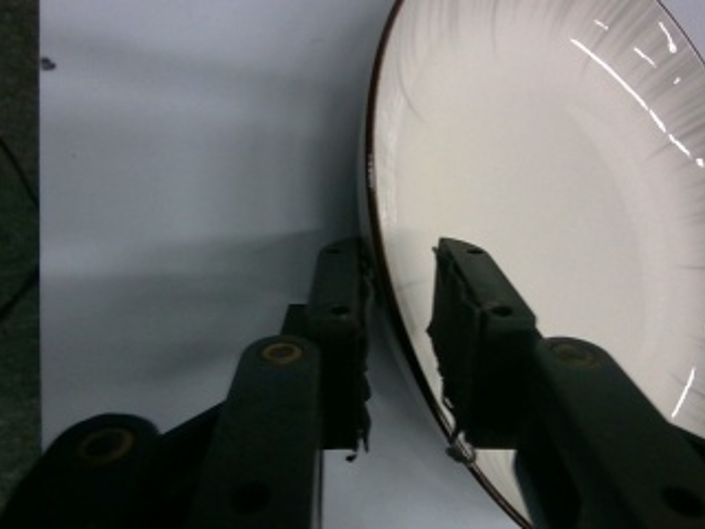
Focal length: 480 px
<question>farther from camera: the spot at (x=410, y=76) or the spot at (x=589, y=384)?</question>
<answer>the spot at (x=410, y=76)</answer>
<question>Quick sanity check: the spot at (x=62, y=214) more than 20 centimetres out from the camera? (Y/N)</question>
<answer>N</answer>
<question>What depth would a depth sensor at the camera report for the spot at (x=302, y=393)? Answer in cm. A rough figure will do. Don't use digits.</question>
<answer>six centimetres</answer>
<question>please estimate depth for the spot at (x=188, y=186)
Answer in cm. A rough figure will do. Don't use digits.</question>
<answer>eleven centimetres</answer>
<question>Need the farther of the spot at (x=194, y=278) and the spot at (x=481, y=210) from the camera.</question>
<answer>the spot at (x=481, y=210)</answer>
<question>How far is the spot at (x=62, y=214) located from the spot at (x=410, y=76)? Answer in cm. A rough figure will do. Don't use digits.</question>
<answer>nine centimetres</answer>
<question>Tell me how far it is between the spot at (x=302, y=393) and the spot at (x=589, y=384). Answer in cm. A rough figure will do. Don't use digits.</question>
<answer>four centimetres</answer>
